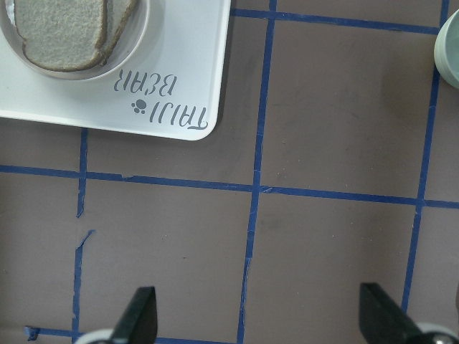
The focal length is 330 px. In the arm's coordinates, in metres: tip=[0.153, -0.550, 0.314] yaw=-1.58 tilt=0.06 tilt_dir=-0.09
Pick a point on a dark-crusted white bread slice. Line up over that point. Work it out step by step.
Dark-crusted white bread slice: pixel (62, 32)
Where the gripper would land: (239, 205)
Error right in the image ≈ -0.221 m
Error up in the image ≈ 0.231 m
Image right, in the arm's axes = (cos(yaw), sin(yaw)) = (cos(-1.58), sin(-1.58)) = (-0.009, -1.000)
Image up, in the arm's axes = (-sin(yaw), cos(yaw)) = (1.000, -0.009)
Move = error right · image right + error up · image up = -0.221 · (-0.009, -1.000) + 0.231 · (1.000, -0.009) = (0.233, 0.219) m
New position = tip + move = (0.153, -0.550) + (0.233, 0.219) = (0.386, -0.331) m
Distance to move = √(0.233² + 0.219²) = 0.320 m
Lined up already (within 0.02 m)? 0.320 ≥ 0.02, so no
